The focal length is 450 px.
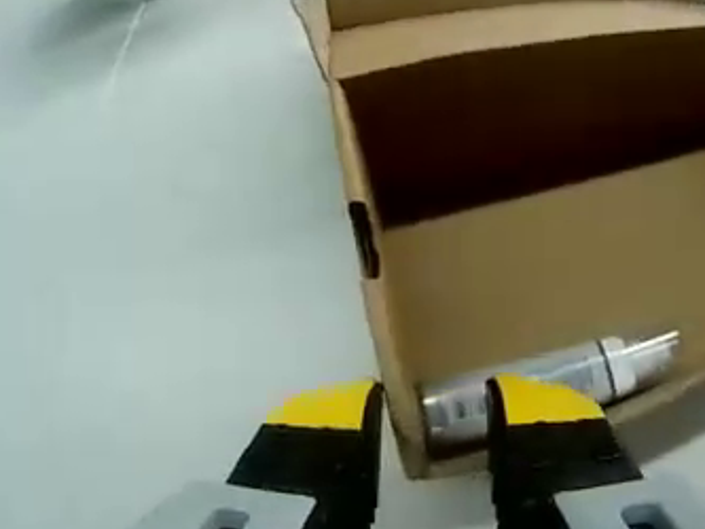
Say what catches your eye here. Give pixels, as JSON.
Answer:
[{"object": "silver can", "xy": [557, 377]}]

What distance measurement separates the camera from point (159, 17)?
1.269 ft

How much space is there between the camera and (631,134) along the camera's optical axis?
21.8 centimetres

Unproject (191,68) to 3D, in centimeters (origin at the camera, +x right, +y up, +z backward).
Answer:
(-14.2, 15.6, -33.5)

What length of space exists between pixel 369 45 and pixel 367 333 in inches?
5.97

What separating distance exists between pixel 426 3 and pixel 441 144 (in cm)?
15.0

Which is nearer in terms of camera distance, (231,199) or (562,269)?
(562,269)

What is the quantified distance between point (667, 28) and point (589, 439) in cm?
20.5

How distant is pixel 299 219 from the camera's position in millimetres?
256

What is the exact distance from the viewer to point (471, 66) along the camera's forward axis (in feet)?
0.572

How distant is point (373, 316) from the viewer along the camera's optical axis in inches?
5.29

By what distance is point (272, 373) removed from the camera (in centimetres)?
22.2

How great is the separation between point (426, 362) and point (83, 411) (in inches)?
8.22

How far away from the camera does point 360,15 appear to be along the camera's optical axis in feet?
0.941

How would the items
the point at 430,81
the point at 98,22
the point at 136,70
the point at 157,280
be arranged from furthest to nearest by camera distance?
the point at 98,22, the point at 136,70, the point at 157,280, the point at 430,81

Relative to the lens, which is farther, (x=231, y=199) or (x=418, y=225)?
(x=231, y=199)

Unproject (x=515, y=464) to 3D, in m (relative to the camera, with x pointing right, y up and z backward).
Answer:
(0.027, -0.038, -0.072)

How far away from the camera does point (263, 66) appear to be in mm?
318
